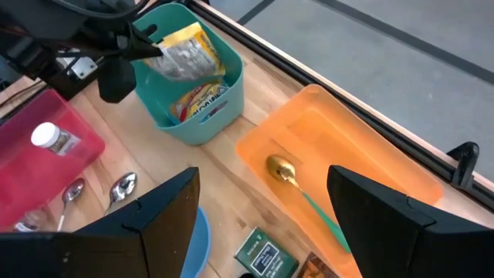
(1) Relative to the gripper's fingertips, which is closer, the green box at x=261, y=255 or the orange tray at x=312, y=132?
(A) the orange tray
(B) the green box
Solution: (B) the green box
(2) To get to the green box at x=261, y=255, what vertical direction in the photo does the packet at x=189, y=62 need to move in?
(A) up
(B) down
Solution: (B) down
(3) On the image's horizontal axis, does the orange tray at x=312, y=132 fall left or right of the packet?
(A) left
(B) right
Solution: (B) right
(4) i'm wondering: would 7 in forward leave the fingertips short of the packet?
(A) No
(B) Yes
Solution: (B) Yes
